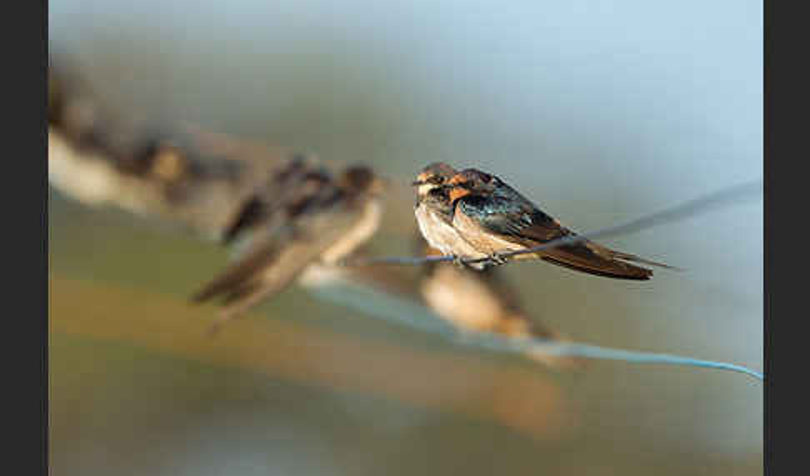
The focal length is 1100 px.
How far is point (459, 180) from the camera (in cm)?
68.3
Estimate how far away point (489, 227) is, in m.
0.664
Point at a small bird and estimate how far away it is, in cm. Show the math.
Location: (525, 230)
Opposite edges: (442, 187), (649, 278)
Apparent size = √((649 − 442)² + (278 − 187)²) = 226 px
Physical size ≈ 13.5 cm
Depth = focal length × physical size ÷ apparent size = 1100 × 13.5 ÷ 226 = 65.7 cm
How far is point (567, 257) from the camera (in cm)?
62.1
